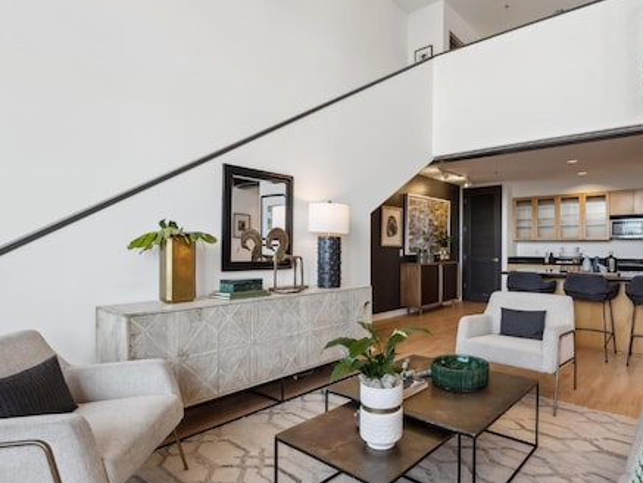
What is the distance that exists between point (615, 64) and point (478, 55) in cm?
152

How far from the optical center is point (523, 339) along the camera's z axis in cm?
325

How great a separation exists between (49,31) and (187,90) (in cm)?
89

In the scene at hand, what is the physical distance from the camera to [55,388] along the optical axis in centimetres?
206

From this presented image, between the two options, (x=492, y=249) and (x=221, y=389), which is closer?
(x=221, y=389)

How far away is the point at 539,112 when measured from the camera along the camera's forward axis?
14.0ft

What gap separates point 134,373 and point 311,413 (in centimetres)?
133

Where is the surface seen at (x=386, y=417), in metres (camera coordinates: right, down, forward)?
(0.27, 0.72, 1.67)

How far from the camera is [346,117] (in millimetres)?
4436

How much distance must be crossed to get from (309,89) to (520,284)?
3269 mm

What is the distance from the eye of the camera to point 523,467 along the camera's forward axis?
2.15 metres

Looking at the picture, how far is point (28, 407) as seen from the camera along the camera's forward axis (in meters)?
1.90

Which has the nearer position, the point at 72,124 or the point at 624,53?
the point at 72,124

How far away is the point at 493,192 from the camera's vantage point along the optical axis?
26.3ft

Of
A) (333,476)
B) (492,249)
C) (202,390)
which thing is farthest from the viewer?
(492,249)

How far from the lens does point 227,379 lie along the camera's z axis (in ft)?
9.77

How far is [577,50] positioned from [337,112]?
2.53 metres

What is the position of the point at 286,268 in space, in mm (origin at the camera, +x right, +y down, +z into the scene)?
(-310, 264, 4023)

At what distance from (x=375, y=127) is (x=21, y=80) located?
3.07 metres

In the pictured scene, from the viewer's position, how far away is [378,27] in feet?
18.4

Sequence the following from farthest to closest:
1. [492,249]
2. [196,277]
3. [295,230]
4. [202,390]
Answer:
[492,249] > [295,230] > [196,277] > [202,390]

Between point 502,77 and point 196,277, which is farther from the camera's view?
point 502,77

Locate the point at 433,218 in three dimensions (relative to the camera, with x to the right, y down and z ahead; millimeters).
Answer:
(2160, -431, 7704)
